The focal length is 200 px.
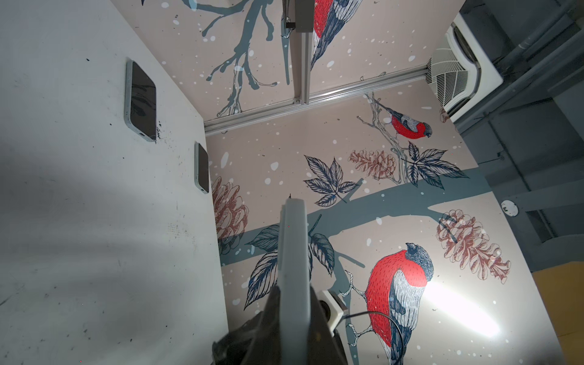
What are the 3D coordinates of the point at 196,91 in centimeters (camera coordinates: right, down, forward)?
(-31.7, -27.2, 69.4)

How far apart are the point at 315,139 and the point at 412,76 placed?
487 mm

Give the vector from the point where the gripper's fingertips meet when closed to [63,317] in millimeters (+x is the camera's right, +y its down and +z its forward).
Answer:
(-240, 87, 123)

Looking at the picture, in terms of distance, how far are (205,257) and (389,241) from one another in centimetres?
57.3

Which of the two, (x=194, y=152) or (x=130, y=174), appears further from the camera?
(x=194, y=152)

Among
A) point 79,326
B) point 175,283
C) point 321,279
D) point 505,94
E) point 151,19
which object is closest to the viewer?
point 79,326

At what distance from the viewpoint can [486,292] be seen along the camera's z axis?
628 millimetres

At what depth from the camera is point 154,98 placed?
46.6 cm

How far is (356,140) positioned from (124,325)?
0.776m

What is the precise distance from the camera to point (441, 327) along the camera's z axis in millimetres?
617

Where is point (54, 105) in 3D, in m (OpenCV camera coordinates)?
(-0.297, -0.085, 0.257)

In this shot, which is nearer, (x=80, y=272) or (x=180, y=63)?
(x=80, y=272)

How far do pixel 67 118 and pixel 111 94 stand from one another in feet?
0.359

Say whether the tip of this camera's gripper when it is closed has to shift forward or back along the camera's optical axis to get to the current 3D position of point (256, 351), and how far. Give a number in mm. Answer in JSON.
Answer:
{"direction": "back", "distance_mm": 34}

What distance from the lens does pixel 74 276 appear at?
236 millimetres

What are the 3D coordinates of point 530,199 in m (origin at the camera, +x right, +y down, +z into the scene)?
(2.048, 0.170, 1.752)

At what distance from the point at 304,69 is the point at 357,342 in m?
0.810

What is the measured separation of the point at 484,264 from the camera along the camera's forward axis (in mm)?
644

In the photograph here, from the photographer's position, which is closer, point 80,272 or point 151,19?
point 80,272

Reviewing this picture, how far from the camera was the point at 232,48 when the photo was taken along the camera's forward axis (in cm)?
59.6

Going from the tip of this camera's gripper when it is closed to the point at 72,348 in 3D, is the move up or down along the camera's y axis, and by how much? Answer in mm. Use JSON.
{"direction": "down", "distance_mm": 119}

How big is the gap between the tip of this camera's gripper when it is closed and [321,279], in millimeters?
637

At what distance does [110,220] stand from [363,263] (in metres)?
0.653

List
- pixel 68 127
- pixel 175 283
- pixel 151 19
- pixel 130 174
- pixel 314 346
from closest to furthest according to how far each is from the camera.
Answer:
pixel 314 346, pixel 68 127, pixel 130 174, pixel 175 283, pixel 151 19

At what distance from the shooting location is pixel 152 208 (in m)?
0.395

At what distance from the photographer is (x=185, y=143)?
59.9cm

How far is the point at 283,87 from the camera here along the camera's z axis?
77.6 cm
